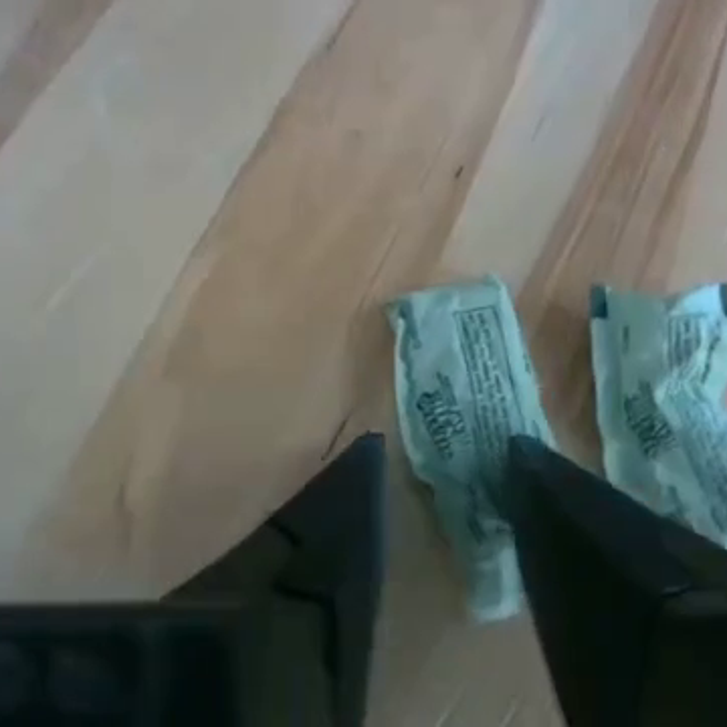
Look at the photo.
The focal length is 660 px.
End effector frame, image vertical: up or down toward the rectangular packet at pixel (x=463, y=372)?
up

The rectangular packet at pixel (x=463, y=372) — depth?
approximately 4.0 inches

